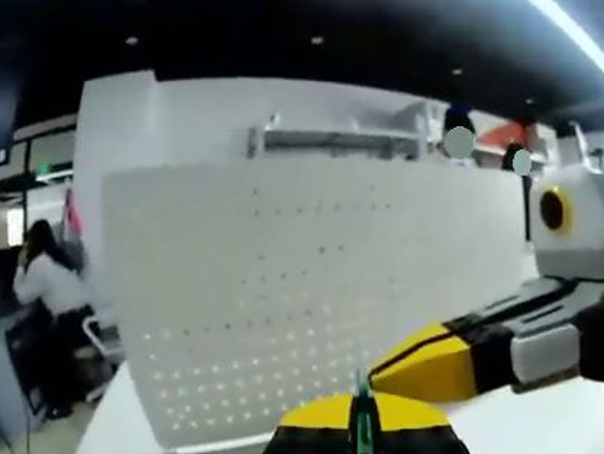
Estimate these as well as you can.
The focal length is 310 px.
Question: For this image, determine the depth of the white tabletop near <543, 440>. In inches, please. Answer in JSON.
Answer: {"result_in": 8.7}

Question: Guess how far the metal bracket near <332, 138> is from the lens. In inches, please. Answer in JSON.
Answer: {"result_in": 103.6}

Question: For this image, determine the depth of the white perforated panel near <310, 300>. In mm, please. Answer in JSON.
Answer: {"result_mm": 379}

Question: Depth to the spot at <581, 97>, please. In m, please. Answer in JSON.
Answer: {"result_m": 2.760}

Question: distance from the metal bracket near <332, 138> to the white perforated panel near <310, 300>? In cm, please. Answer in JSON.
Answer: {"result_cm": 242.7}

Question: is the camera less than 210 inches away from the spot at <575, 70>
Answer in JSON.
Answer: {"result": true}

